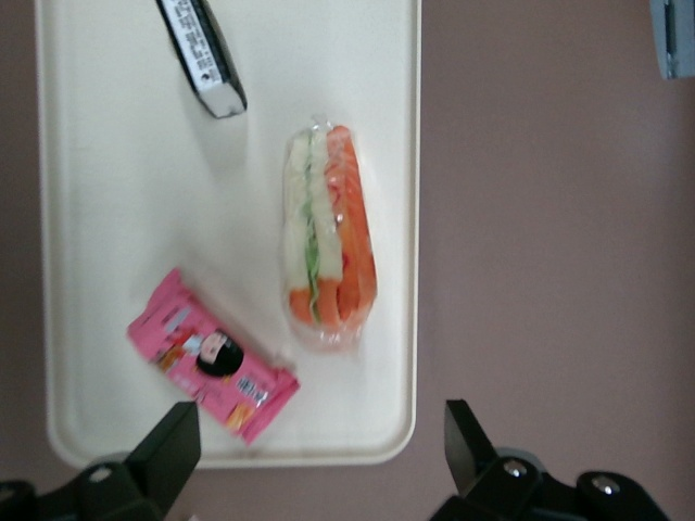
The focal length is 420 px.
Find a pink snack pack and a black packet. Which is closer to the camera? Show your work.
Pink snack pack: pixel (212, 369), depth ≈ 27.8 cm
Black packet: pixel (203, 49), depth ≈ 24.8 cm
Comparison: 24.8 < 27.8
Closer to the camera: black packet
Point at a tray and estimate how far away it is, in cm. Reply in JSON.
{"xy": [121, 194], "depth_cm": 30.2}
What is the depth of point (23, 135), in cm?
29.6
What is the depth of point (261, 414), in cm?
28.5
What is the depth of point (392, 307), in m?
0.319
